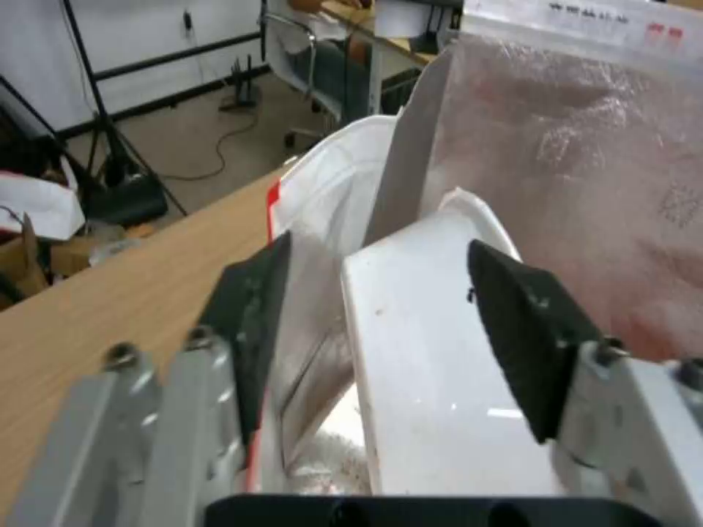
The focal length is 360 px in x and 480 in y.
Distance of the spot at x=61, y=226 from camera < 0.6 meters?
nope
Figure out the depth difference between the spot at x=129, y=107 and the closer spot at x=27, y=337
2.13 meters
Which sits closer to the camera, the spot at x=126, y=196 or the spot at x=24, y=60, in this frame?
the spot at x=126, y=196
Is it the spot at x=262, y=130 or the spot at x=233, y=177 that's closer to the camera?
the spot at x=233, y=177
